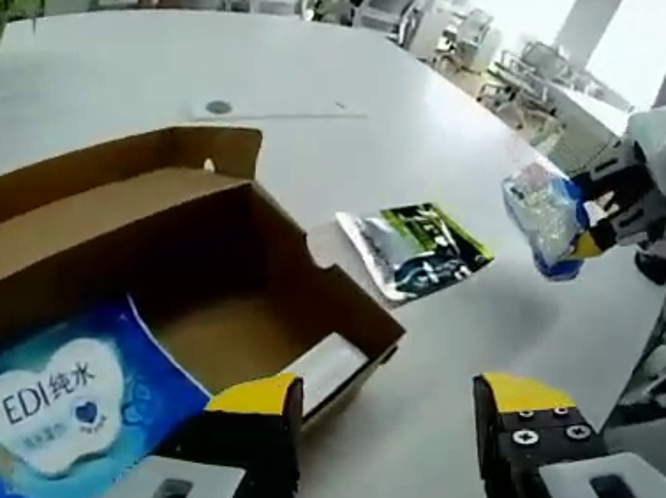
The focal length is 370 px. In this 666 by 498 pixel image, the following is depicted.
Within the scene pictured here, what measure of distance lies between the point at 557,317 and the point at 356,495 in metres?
0.315

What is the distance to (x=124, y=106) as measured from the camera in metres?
0.434

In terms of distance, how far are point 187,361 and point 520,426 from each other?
229mm

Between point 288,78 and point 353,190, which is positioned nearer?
point 353,190

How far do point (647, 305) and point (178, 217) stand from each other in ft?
2.191

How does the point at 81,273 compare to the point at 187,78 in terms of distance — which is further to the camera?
the point at 187,78

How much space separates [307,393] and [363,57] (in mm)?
874

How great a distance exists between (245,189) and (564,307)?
1.289 ft

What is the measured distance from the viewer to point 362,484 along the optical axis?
0.716 ft

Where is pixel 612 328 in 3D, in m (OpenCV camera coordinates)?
(0.370, 0.119, 0.392)

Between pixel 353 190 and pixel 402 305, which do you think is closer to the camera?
pixel 402 305

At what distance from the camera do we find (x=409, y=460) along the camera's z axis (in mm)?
238

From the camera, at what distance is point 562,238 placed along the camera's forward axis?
28.2 centimetres

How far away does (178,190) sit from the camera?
25.9 cm

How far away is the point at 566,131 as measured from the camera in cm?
189.2

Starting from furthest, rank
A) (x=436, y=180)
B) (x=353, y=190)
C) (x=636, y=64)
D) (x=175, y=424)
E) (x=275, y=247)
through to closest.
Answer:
(x=636, y=64) → (x=436, y=180) → (x=353, y=190) → (x=275, y=247) → (x=175, y=424)

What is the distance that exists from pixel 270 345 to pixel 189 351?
62mm

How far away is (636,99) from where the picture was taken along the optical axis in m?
3.111

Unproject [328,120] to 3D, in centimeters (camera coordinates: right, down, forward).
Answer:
(-1.0, -19.7, 55.2)

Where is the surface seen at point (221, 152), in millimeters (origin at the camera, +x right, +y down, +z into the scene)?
(-96, -79, 298)

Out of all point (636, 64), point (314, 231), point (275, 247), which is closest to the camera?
point (275, 247)

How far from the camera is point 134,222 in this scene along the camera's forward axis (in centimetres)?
21.1

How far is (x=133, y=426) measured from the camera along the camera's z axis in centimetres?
18.3
